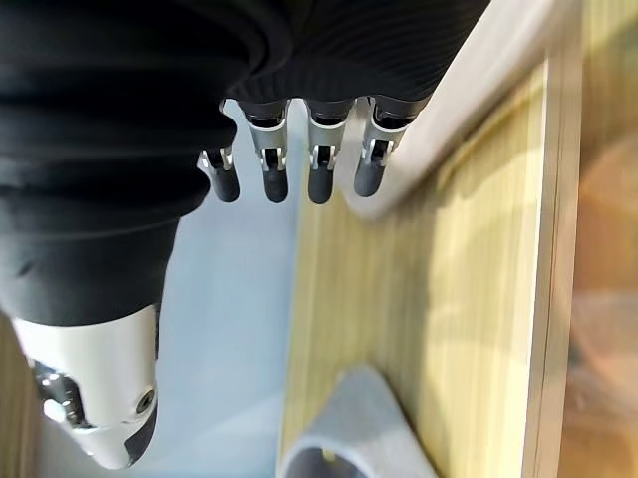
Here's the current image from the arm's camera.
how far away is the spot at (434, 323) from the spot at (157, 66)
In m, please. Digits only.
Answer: 0.198
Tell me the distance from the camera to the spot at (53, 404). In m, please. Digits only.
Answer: 0.069
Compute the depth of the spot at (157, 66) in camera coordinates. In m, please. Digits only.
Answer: 0.043
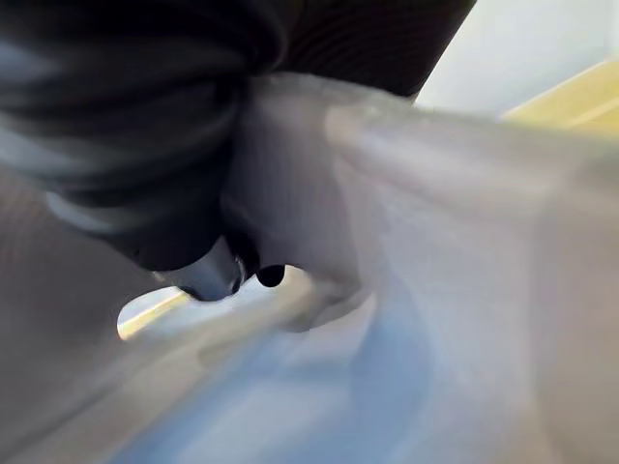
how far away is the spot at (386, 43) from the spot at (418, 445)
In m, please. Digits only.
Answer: 0.113
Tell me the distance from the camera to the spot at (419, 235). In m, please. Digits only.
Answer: 0.092
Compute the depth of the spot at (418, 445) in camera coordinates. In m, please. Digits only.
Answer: 0.098
